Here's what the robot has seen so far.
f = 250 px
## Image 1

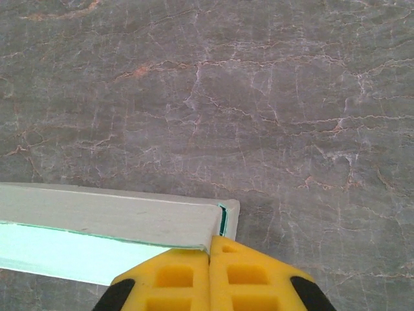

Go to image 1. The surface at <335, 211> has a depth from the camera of twenty centimetres.
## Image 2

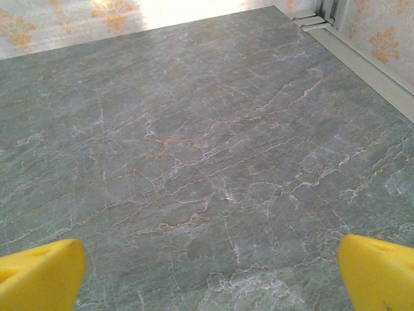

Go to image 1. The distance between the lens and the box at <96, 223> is nine centimetres.
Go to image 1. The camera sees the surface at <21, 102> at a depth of twenty-eight centimetres.
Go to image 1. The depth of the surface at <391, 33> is twenty-two centimetres.
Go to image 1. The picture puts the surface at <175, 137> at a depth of twenty-four centimetres.
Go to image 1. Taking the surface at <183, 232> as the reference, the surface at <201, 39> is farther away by seventeen centimetres.
